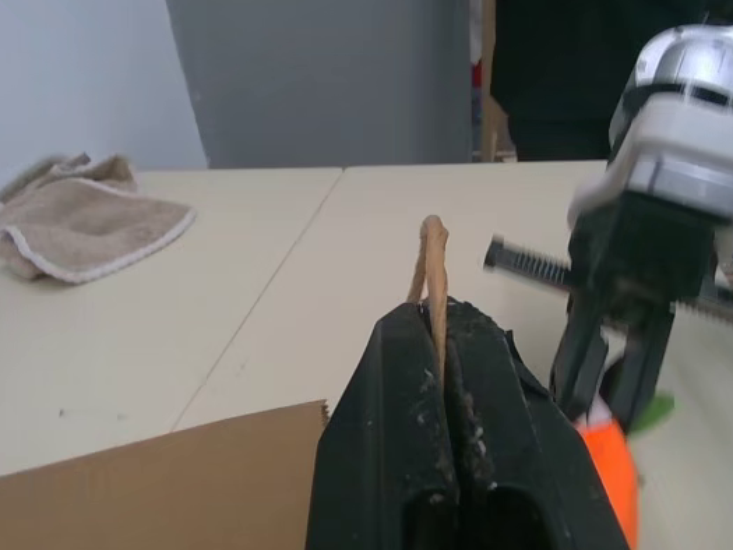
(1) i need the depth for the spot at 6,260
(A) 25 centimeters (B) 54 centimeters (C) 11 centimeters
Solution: B
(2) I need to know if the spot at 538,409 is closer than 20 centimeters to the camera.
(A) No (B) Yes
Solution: B
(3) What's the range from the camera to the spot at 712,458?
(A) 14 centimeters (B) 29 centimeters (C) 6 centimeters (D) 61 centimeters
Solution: B
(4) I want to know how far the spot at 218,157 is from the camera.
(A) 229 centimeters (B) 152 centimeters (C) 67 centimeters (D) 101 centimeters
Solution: D
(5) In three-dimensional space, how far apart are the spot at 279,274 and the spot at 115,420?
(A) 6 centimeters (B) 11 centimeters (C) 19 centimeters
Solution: C
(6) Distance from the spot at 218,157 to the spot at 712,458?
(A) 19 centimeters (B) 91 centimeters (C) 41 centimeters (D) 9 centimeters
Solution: B
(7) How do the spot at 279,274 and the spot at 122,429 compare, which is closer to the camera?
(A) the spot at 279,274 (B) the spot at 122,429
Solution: B
